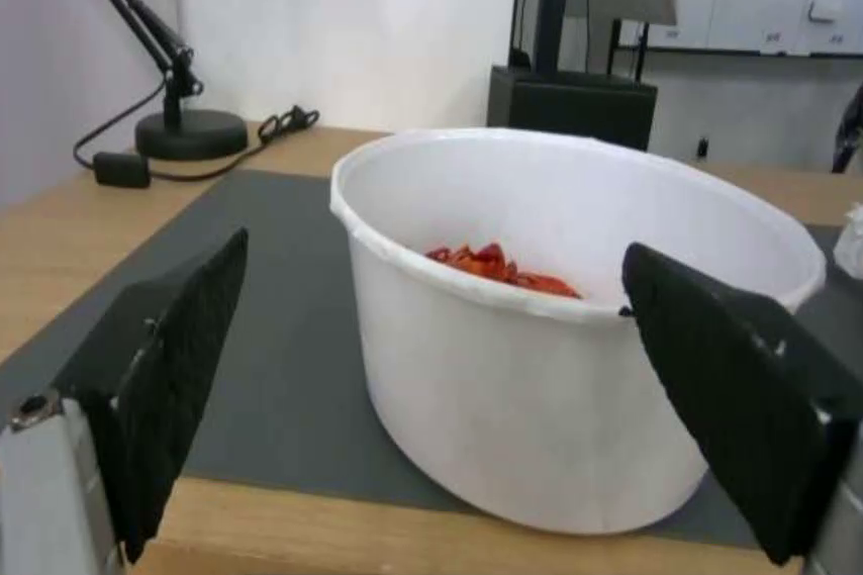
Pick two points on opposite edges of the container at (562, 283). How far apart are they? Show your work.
True span ≈ 22.1 cm
Endpoints: (503, 516), (599, 143)
Span in pixels = √((599 - 503)² + (516 - 143)²) = 385 px
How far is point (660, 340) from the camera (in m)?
0.109
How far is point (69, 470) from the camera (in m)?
0.067
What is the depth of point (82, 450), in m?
0.073
